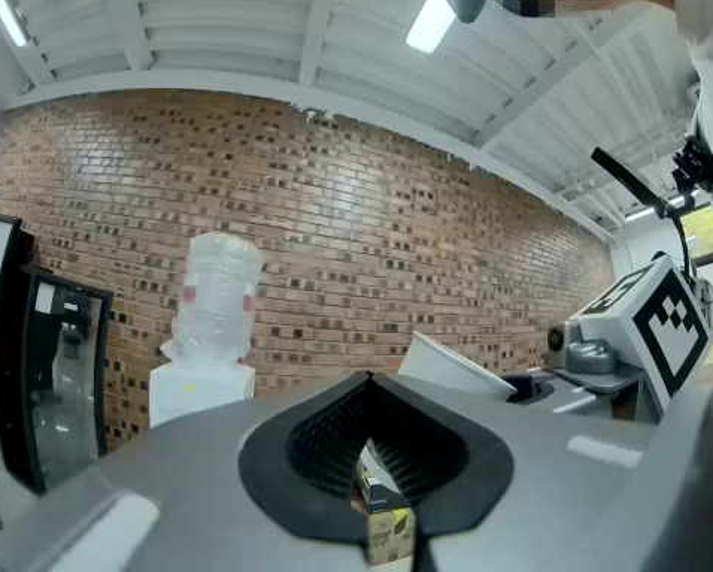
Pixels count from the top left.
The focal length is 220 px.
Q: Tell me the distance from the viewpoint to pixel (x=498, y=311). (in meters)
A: 1.43
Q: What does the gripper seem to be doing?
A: Picking up or holding a small box
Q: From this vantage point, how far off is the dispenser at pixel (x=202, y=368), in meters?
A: 0.62
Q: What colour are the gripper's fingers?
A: Black
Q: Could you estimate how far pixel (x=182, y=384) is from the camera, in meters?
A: 0.53
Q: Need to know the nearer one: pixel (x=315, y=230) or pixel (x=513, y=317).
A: pixel (x=315, y=230)
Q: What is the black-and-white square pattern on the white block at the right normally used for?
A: It is a marker that helps cameras track position and orientation.
